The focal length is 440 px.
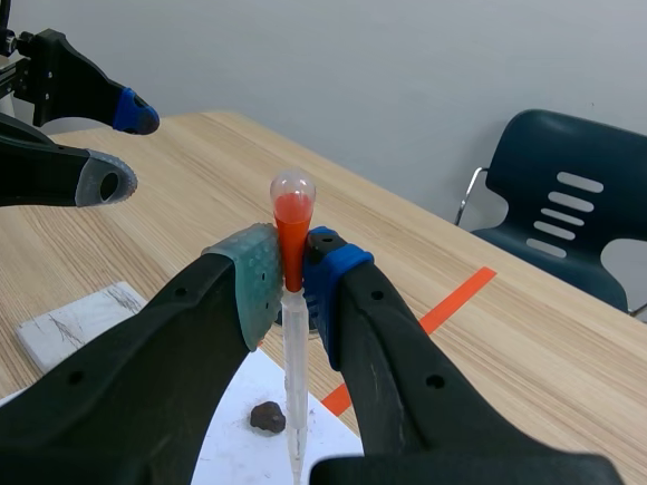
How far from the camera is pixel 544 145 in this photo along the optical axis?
1.06m

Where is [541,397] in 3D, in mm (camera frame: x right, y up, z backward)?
(211, -150, -416)

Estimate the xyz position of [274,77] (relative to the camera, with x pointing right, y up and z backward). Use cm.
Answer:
(-12.9, 43.9, -115.2)

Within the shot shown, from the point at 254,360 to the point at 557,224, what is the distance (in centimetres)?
104.8

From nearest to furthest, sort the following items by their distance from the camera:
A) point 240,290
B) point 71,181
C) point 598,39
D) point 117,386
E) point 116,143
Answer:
point 117,386
point 240,290
point 71,181
point 116,143
point 598,39

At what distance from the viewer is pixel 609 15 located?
3.116ft

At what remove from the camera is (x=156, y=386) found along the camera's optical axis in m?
0.07

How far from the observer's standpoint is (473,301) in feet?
1.72

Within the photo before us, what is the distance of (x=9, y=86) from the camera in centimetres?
28.2

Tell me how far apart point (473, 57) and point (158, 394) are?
1.17 meters

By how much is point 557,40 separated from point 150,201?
981 mm

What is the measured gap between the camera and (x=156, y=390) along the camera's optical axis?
0.240 ft

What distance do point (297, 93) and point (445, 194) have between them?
0.52 metres

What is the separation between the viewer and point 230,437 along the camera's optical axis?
342 mm

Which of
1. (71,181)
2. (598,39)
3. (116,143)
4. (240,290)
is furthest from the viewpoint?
(598,39)

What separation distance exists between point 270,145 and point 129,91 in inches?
21.18

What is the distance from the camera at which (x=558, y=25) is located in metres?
0.98

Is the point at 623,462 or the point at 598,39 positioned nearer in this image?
the point at 623,462

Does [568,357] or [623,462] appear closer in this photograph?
[623,462]

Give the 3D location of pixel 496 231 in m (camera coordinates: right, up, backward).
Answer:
(0.499, 0.032, -1.241)

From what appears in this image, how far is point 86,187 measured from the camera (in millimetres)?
215

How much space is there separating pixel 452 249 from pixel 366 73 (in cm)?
67.9

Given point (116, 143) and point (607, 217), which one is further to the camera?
point (607, 217)
